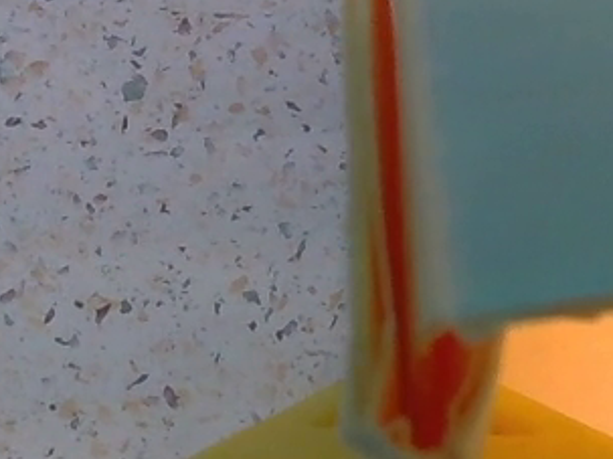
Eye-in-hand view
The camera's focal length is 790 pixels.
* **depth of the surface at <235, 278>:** 14.1 centimetres
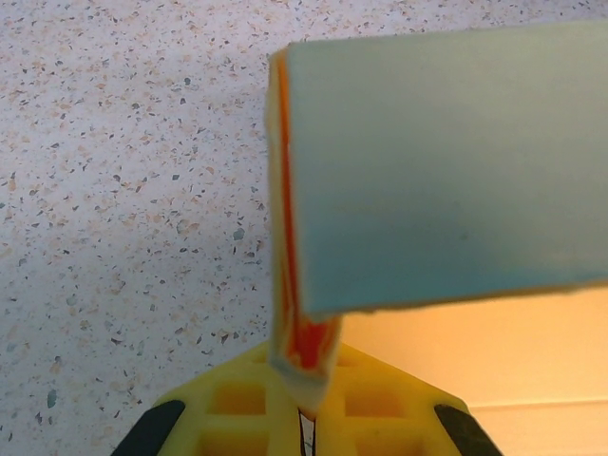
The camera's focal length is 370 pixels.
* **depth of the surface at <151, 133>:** 16.6 centimetres
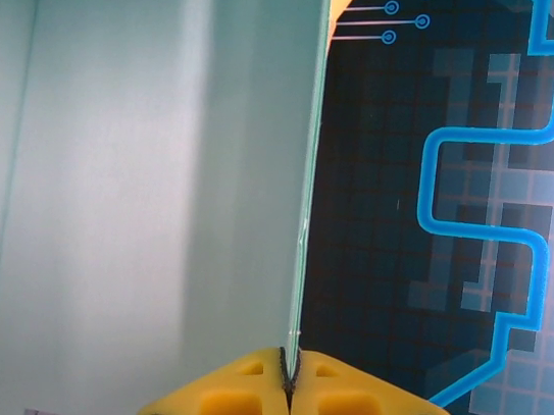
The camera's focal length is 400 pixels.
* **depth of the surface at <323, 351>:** 53.3 centimetres
